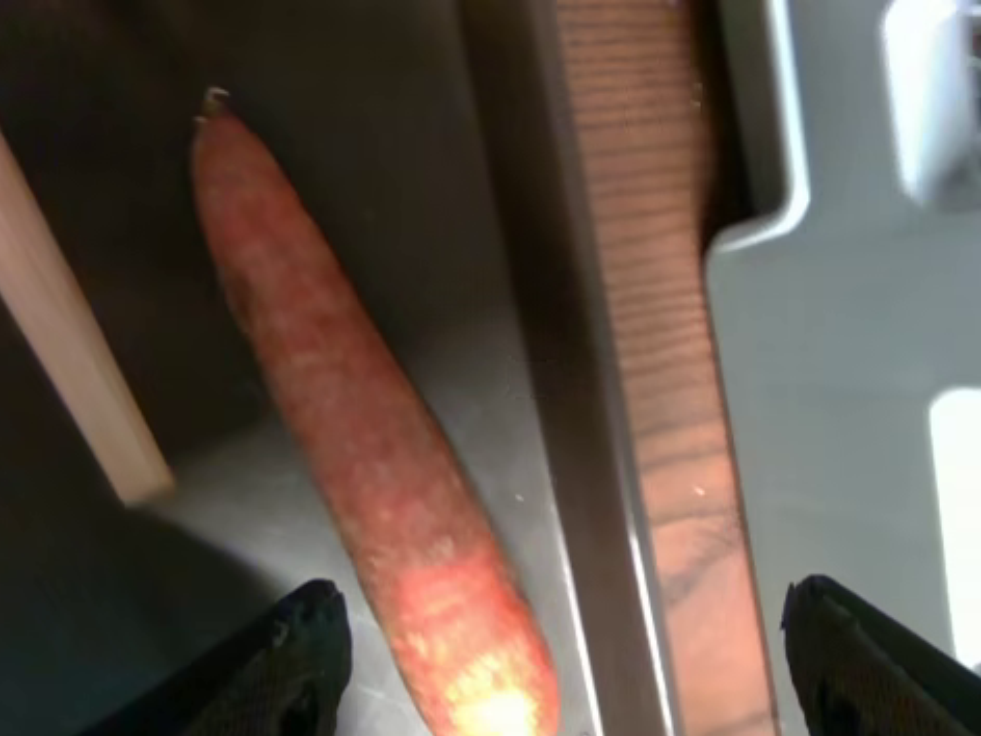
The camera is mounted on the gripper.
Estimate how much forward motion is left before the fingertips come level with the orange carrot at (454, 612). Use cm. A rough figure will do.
2 centimetres
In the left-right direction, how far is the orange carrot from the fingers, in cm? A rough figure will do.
left: 2 centimetres
